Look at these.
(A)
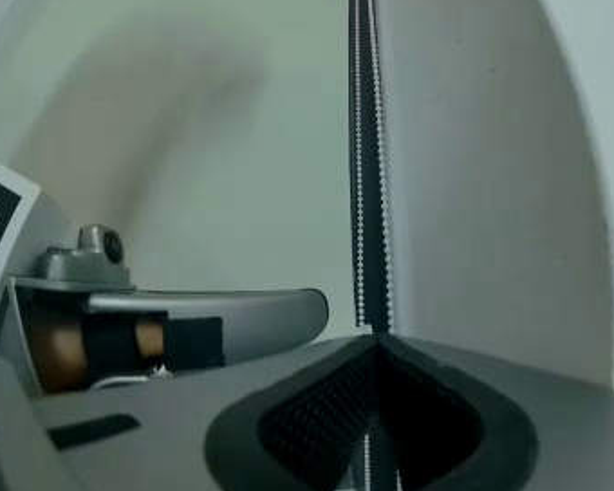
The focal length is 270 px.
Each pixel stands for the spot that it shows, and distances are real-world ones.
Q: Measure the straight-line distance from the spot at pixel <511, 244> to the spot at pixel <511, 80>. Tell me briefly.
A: Approximately 6.6cm.
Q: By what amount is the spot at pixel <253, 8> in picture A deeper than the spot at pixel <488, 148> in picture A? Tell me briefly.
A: 16.7cm farther.
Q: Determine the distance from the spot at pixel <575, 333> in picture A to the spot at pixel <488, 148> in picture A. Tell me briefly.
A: Roughly 7.7cm.
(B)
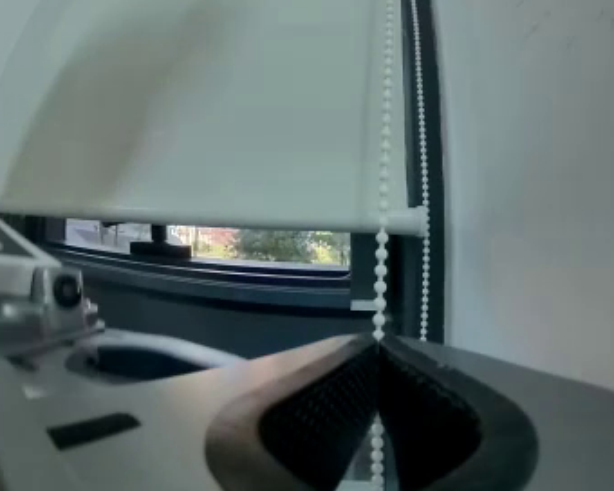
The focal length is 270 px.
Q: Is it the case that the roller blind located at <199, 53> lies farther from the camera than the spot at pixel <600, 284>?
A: yes
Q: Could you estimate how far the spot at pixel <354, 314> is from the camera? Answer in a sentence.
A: That's 27.0cm.
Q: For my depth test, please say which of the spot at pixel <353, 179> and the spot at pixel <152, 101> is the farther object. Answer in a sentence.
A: The spot at pixel <152, 101> is farther.
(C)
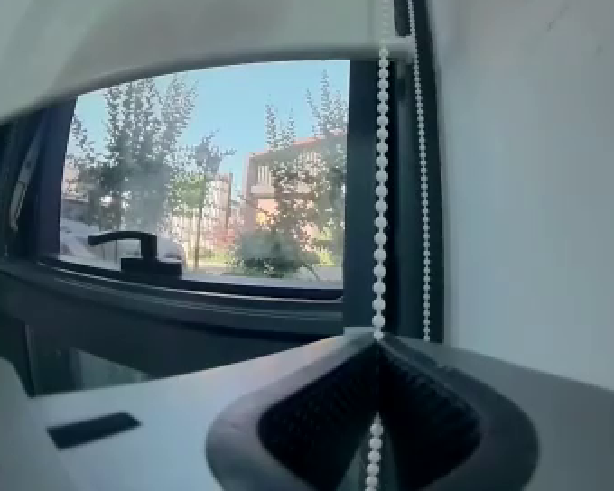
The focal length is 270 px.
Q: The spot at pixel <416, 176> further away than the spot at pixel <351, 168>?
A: no
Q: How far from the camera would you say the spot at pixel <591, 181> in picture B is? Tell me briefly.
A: 4.9cm from the camera.
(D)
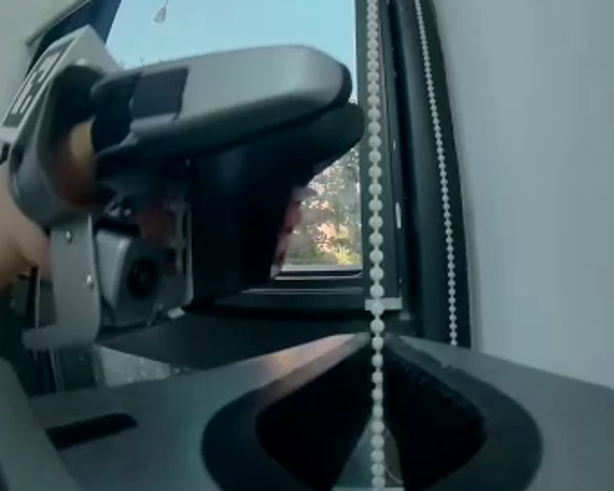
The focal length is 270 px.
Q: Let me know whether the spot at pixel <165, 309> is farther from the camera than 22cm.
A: no
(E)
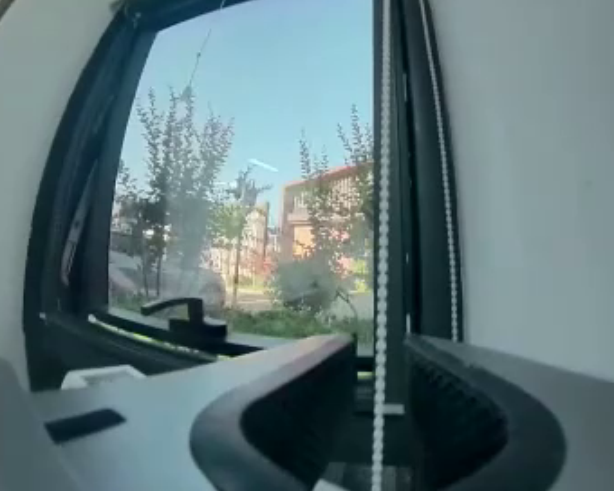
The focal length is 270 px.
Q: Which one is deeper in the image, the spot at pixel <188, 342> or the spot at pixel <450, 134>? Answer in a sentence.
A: The spot at pixel <188, 342> is deeper.
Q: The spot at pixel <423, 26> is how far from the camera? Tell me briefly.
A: Looks like 24.1cm.
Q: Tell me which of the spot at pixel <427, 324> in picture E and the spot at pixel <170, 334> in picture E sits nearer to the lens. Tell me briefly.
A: Closer: the spot at pixel <427, 324> in picture E
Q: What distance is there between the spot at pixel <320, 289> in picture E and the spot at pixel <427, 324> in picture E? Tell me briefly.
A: Approximately 21.7cm.
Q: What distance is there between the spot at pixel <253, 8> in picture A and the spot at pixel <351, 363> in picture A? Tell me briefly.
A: 36.5cm
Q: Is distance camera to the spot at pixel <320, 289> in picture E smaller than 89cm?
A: yes
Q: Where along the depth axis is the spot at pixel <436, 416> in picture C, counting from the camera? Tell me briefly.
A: Close to 7.0cm.
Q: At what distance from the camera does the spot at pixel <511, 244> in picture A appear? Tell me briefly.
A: Close to 8.5cm.
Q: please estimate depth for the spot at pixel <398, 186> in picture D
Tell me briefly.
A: 23.0cm from the camera.
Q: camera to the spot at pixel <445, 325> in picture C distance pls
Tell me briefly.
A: Approximately 19.4cm.
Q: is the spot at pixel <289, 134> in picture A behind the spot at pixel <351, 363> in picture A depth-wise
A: yes
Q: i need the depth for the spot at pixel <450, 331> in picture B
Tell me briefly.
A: 19.7cm from the camera.
